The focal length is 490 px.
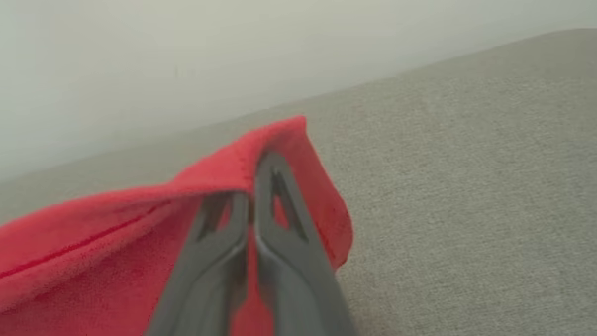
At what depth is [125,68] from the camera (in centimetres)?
61.9

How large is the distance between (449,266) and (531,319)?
0.171 ft

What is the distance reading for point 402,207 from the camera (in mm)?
344

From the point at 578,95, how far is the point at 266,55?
0.36 metres

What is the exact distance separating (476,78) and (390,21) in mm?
191

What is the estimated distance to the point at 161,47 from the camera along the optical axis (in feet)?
1.99

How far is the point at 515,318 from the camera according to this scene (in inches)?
10.66

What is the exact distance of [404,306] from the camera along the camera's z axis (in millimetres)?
289

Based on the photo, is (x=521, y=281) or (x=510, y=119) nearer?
(x=521, y=281)

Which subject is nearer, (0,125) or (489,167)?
(489,167)

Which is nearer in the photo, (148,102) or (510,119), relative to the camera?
(510,119)

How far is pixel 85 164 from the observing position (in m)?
0.50

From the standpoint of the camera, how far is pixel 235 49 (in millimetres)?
614

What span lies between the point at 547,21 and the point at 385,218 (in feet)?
1.41

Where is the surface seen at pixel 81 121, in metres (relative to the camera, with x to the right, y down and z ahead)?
(-0.305, -0.066, 0.663)

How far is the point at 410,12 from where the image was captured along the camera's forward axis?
0.60 metres

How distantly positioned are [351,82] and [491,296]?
1.361 ft

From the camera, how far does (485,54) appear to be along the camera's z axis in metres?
0.49

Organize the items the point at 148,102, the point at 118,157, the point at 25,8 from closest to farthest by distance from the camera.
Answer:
the point at 118,157, the point at 25,8, the point at 148,102

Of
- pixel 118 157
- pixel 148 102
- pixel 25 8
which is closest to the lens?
pixel 118 157

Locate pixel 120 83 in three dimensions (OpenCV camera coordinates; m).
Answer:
(-0.238, -0.114, 0.633)

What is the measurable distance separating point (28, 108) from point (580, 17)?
2.408 feet

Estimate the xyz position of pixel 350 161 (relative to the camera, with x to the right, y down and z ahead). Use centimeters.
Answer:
(4.3, -0.6, 39.5)
